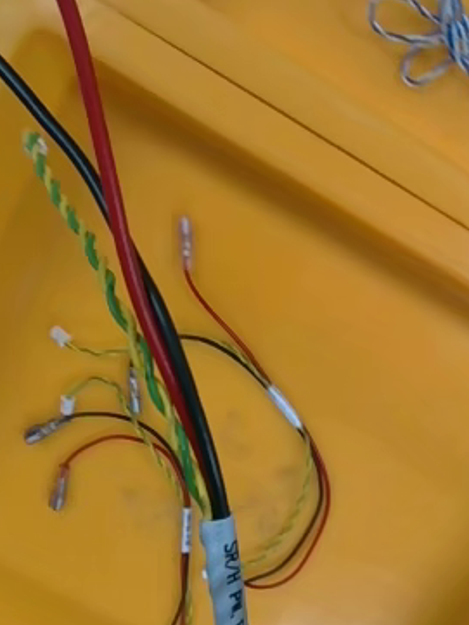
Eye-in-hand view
From where the picture was taken, the point at column 180, row 168 is about 28.7 centimeters away.
From the camera's viewpoint, the closer of the point at column 206, row 596 and the point at column 274, row 26 is the point at column 274, row 26.
From where the picture was taken, the point at column 443, row 139 is about 28.4 centimeters away.
